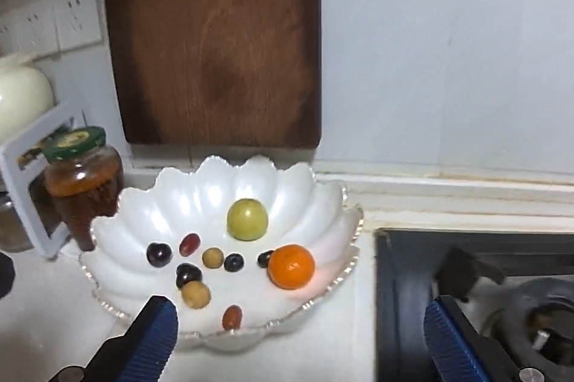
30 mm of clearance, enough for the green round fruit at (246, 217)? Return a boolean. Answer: false
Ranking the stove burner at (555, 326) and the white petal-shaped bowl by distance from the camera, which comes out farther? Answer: the white petal-shaped bowl
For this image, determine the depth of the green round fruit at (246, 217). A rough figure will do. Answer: 414 mm
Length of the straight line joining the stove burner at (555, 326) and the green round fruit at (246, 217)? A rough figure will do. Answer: 331 mm
